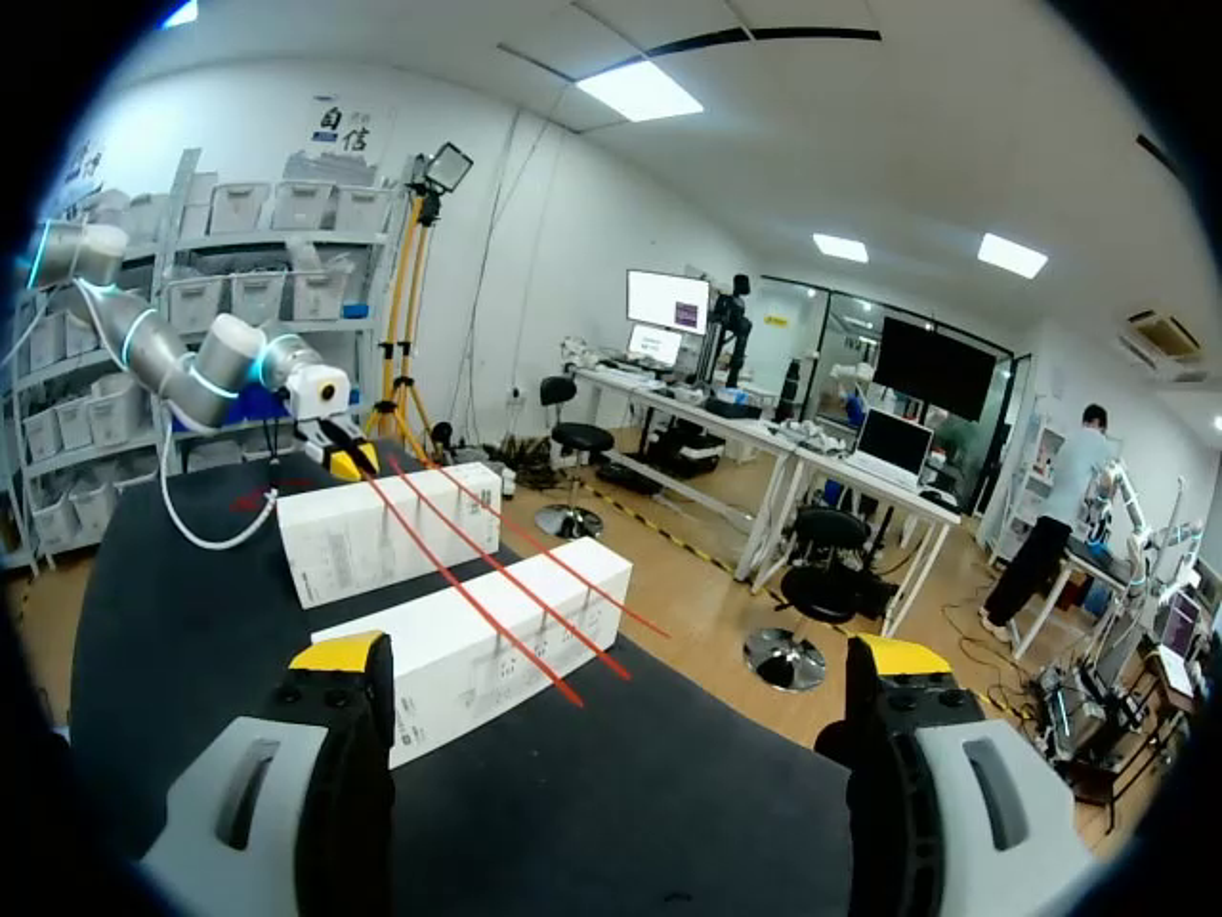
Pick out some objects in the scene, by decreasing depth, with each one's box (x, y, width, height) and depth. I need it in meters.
1. computer monitor: [628, 323, 54, 44]; 2.550 m
2. computer monitor: [628, 269, 82, 65]; 2.364 m
3. black stool: [535, 376, 80, 163]; 2.187 m
4. computer monitor: [855, 409, 79, 67]; 1.570 m
5. large black screen: [873, 317, 124, 103]; 1.376 m
6. black stool: [743, 508, 126, 184]; 1.321 m
7. white plastic bin: [336, 185, 54, 48]; 1.288 m
8. white cardboard box: [277, 462, 223, 146]; 0.341 m
9. white cardboard box: [311, 539, 321, 229]; 0.236 m

